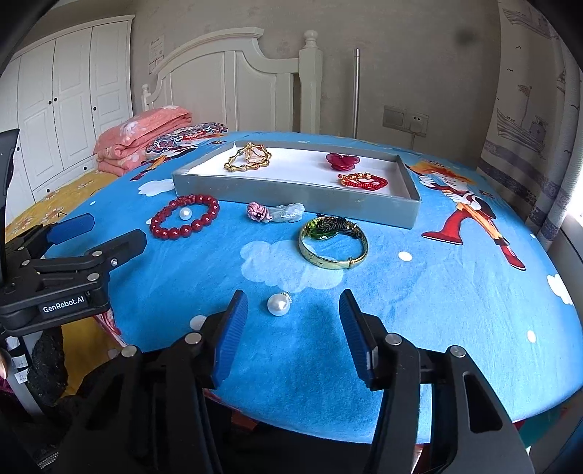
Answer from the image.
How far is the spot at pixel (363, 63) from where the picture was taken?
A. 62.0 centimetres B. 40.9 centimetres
A. 62.0 centimetres
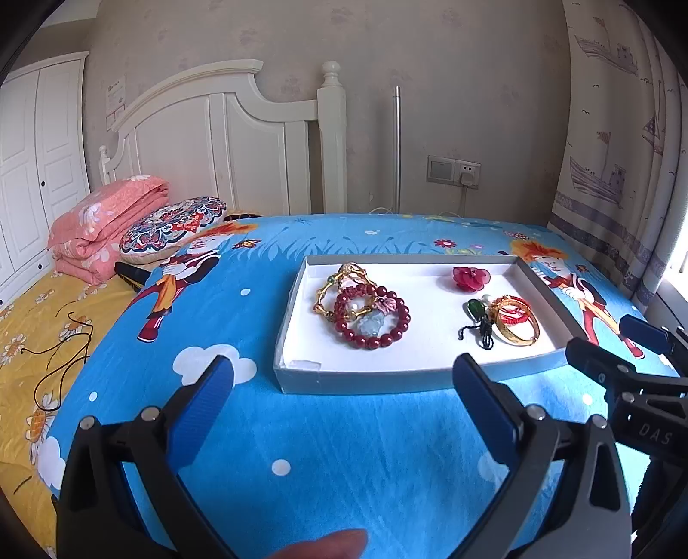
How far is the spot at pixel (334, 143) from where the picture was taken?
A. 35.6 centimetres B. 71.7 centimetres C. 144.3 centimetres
B. 71.7 centimetres
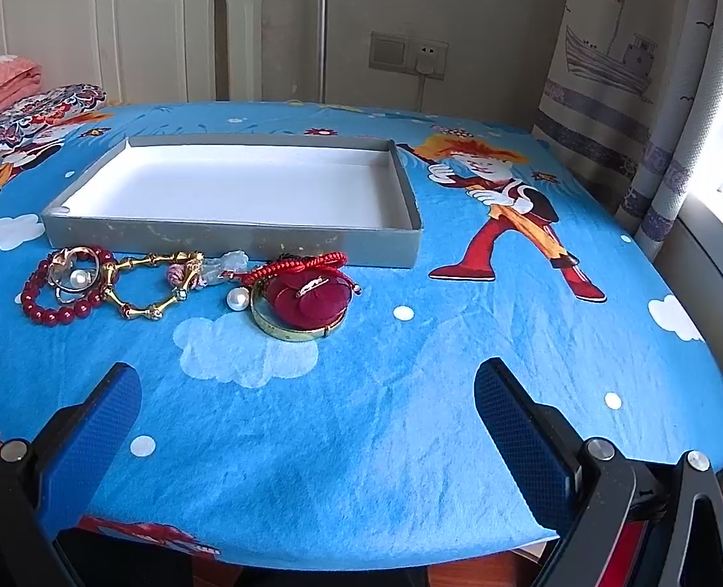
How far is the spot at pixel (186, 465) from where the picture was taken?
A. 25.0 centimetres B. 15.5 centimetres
B. 15.5 centimetres
